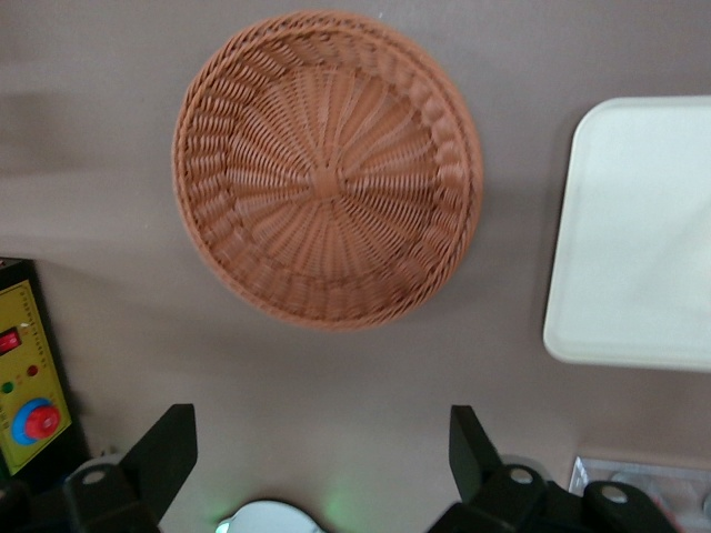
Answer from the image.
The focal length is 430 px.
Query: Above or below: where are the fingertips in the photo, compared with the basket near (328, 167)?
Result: below
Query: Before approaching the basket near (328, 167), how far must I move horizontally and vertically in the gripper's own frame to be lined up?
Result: 0.016 m to the left, 0.111 m up
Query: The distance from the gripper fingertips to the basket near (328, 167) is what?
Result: 0.310 m
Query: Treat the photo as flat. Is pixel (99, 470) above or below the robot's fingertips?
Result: below
